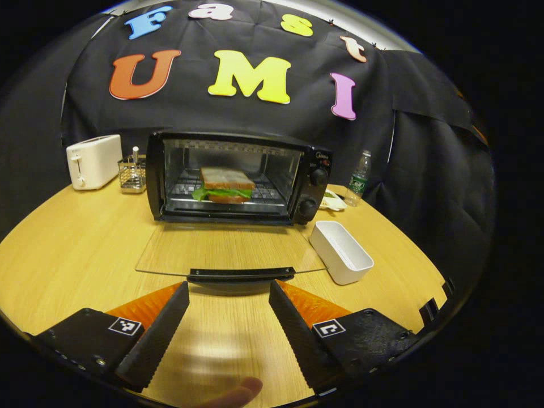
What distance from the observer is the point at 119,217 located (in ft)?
0.881

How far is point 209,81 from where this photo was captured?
1.633 feet

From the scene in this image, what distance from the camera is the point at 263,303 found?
20.2 cm

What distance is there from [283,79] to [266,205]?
2.062 ft

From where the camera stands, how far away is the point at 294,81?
1.945ft

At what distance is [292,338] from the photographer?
0.083 m

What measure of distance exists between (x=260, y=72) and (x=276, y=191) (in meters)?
0.575

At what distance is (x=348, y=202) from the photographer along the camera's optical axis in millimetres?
589

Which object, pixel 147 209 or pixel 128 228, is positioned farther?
pixel 147 209

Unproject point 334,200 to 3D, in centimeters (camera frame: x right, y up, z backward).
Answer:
(19.7, 1.4, -54.8)

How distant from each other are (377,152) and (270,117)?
645mm

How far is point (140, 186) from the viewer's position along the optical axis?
365mm

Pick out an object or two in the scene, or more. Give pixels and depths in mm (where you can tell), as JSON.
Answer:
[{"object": "white toaster", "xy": [93, 161], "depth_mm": 279}, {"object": "small plate", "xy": [330, 201], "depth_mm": 532}, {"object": "black electric oven", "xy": [236, 175], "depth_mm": 359}, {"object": "wire utensil holder", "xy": [132, 170]}, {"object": "water bottle", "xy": [357, 178]}, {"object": "white rectangular container", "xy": [341, 252]}]

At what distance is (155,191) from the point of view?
25.6 centimetres

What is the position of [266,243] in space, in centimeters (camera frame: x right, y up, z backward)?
(-0.8, -8.1, -32.1)

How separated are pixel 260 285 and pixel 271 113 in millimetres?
666

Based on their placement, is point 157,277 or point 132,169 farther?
point 132,169

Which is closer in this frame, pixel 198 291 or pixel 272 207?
pixel 198 291
